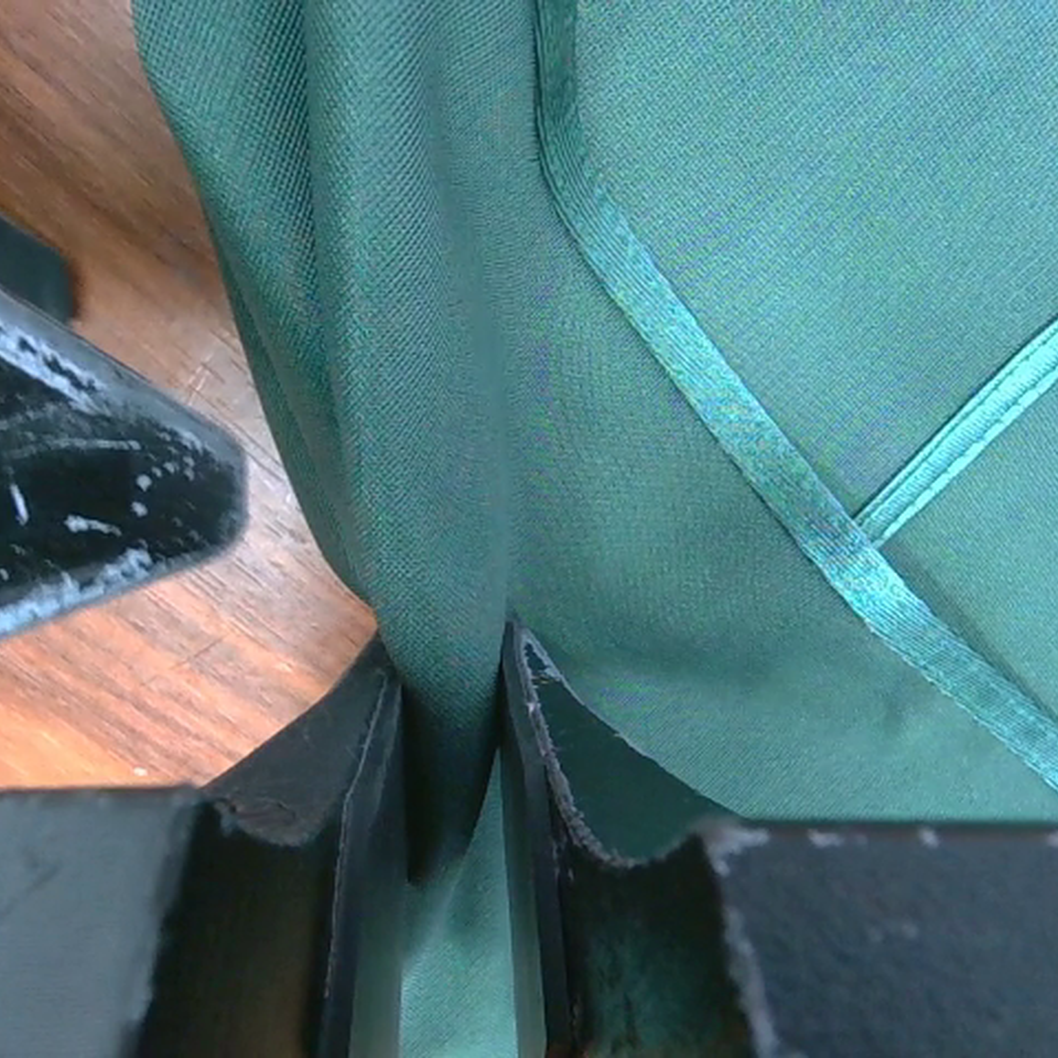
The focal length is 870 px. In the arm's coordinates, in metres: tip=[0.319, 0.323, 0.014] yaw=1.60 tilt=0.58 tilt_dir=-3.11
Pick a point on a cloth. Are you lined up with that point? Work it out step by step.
Cloth: pixel (876, 192)
Spot straight below the gripper: (457, 647)
Gap right in the image ~ 0.059 m
Gap up in the image ~ 0.072 m
Image right, in the arm's axes = (cos(yaw), sin(yaw)) = (cos(1.60), sin(1.60)) = (-0.029, 1.000)
Image up, in the arm's axes = (-sin(yaw), cos(yaw)) = (-1.000, -0.029)
Move = gap right * image right + gap up * image up = 0.059 * (-0.029, 1.000) + 0.072 * (-1.000, -0.029) = (-0.074, 0.057) m
Target = tip + move = (0.319, 0.323) + (-0.074, 0.057) = (0.245, 0.380) m
Distance to move = sqrt((-0.074)**2 + 0.057**2) = 0.093 m
Lined up (within 0.02 m)? 0.093 >= 0.02, so no
